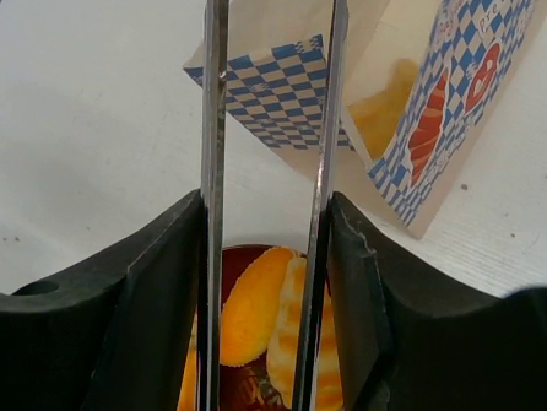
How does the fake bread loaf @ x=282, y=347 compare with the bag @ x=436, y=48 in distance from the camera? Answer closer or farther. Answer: Farther.
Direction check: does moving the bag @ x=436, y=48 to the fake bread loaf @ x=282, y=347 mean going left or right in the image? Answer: Left.
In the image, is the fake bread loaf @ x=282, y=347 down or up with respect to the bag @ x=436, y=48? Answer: Down.
